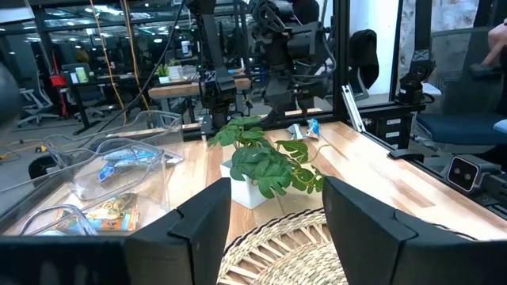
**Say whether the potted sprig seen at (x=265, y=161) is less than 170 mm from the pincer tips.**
nope

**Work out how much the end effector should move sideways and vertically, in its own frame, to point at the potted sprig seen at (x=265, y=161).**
right 3 mm, then down 80 mm

